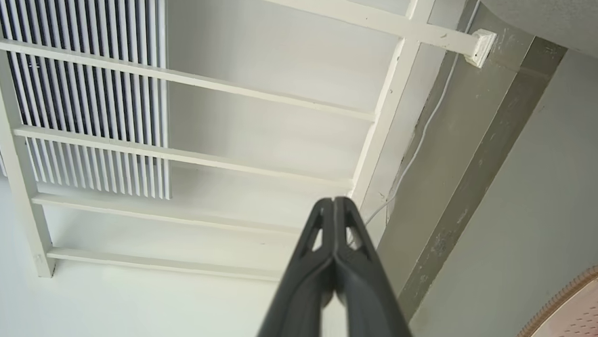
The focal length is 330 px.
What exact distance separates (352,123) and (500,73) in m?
0.474

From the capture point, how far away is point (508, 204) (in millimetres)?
636

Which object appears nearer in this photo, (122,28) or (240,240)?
(122,28)

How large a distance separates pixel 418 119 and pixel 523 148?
14.84 inches

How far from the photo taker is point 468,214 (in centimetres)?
74.0

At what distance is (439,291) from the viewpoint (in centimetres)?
82.4

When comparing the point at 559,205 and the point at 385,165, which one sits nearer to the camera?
the point at 559,205

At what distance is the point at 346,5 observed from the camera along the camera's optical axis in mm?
653

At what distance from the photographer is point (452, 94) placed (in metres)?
0.795

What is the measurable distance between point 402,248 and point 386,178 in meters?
0.269

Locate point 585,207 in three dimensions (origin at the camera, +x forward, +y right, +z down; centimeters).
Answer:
(47.4, 44.4, 5.9)

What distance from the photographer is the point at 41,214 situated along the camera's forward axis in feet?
3.079

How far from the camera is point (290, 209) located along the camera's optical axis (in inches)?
46.09

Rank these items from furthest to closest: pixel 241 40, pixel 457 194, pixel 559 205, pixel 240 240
pixel 240 240 → pixel 241 40 → pixel 457 194 → pixel 559 205

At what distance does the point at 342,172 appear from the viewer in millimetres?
1120

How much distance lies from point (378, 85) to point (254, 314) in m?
0.811

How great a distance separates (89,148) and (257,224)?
1.580 ft

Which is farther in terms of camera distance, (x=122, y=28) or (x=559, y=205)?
(x=122, y=28)

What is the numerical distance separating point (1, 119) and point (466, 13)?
112.6 cm

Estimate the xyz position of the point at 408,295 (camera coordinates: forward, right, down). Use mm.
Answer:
(888, 302, 352)

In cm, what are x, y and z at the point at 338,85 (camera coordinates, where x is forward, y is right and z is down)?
(98.9, 11.7, -24.6)

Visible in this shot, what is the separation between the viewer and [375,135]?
787 mm

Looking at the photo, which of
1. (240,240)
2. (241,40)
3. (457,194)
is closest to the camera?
(457,194)
